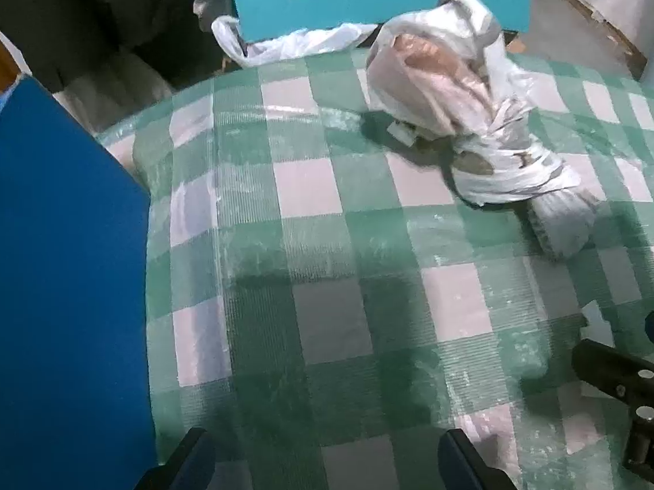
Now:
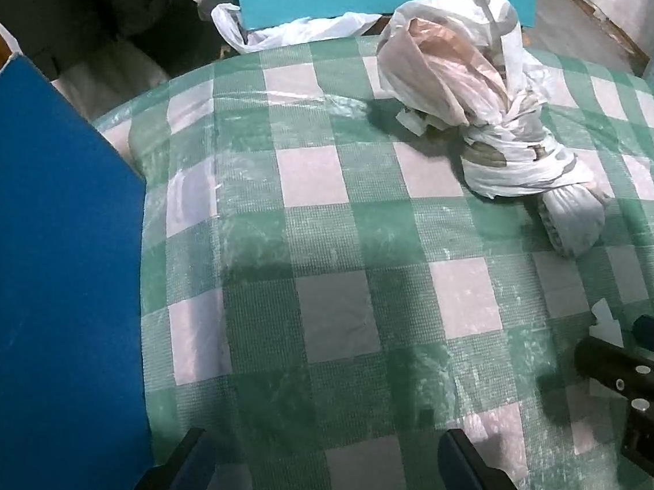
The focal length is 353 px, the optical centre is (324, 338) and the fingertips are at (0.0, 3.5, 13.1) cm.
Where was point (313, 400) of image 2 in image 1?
[310, 400]
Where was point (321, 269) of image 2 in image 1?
[317, 276]
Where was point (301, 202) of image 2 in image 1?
[297, 213]
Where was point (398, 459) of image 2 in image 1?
[391, 456]
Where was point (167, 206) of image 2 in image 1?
[171, 217]
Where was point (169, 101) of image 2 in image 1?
[171, 116]
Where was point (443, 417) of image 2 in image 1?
[435, 418]
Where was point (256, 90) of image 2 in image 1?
[254, 105]
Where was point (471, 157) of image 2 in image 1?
[460, 166]
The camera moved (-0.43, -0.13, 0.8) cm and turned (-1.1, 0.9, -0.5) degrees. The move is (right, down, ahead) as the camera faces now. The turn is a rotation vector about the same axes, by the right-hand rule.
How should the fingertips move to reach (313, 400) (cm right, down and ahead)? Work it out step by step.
Match in image 1: (310, 400)
Lens distortion: small
Without the rotation = (310, 400) rotated by (1.1, -0.9, 0.5) degrees = (304, 393)
Disparity in x = 304 − 313 = -9 px, too small to triangulate
Depth by eye ≈ 13.5 cm
Right of the camera = (x − centre x) × depth ÷ focal length = (313 − 324) × 13.5 ÷ 353 = -0.4 cm
Down from the camera = (y − centre y) × depth ÷ focal length = (400 − 338) × 13.5 ÷ 353 = 2.4 cm
From the fingertips = (right, down, depth) − fingertips = (-0.4, 2.4, 13.5) − (0.0, 3.5, 13.1) = (-0.4, -1.1, 0.4) cm
If I closed now, would that point be between the fingertips? maybe
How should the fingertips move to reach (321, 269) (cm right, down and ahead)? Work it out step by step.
Match in image 1: (317, 276)
Lens distortion: small
Without the rotation = (317, 276) rotated by (1.1, -0.9, 0.5) degrees = (312, 269)
Disparity in x = 312 − 321 = -9 px, too small to triangulate
Depth by eye ≈ 14.6 cm
Right of the camera = (x − centre x) × depth ÷ focal length = (321 − 324) × 14.6 ÷ 353 = -0.1 cm
Down from the camera = (y − centre y) × depth ÷ focal length = (269 − 338) × 14.6 ÷ 353 = -2.9 cm
From the fingertips = (right, down, depth) − fingertips = (-0.1, -2.9, 14.6) − (0.0, 3.5, 13.1) = (-0.1, -6.4, 1.5) cm
If I closed now, would that point be between the fingertips? no
